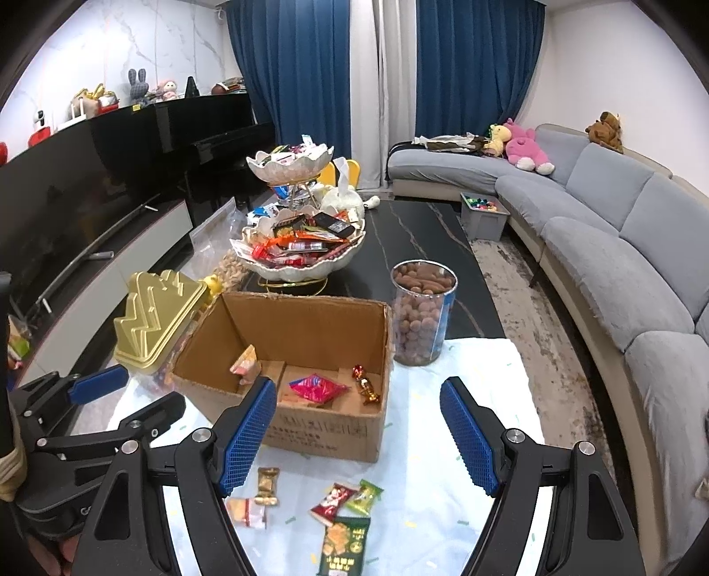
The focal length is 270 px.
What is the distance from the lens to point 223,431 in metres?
0.077

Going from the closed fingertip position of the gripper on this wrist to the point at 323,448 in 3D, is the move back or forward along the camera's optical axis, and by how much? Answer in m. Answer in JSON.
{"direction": "forward", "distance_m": 0.155}

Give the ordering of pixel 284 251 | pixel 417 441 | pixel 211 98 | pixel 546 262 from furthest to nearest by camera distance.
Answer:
pixel 211 98 > pixel 546 262 > pixel 284 251 > pixel 417 441

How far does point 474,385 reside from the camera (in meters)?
0.387

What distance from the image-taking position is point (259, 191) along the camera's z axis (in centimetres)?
202.8

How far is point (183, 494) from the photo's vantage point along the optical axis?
1.91 inches

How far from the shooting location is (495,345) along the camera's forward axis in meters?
0.445

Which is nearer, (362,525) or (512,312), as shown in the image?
(362,525)

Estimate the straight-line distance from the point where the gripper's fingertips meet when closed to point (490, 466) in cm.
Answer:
7.6

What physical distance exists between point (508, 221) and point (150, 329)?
177.0 centimetres

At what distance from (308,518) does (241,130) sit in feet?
7.449

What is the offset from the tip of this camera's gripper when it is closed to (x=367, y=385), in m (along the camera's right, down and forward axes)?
(0.011, 0.075, 0.242)

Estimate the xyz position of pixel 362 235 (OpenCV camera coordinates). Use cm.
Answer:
(0.7, -13.9, 53.1)

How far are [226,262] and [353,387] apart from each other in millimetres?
484

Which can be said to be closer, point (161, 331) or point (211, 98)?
point (161, 331)

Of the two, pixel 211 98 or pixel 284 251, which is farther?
pixel 211 98

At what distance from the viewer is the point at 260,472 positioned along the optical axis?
0.294 meters

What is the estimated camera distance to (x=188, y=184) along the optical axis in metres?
1.391

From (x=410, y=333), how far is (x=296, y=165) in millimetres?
385

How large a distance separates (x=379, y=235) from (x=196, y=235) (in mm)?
493

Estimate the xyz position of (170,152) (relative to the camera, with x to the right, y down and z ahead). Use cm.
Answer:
(-119.1, -96.7, 122.4)

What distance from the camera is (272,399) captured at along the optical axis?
0.367 ft

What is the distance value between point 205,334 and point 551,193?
5.749 feet

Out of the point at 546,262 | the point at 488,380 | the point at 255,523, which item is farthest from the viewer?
the point at 546,262

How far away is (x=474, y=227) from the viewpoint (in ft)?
5.005

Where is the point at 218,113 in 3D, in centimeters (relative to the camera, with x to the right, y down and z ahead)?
(-116.4, -158.8, 162.7)

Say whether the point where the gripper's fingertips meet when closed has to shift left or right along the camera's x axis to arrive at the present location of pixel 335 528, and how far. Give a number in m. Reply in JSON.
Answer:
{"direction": "left", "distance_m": 0.028}
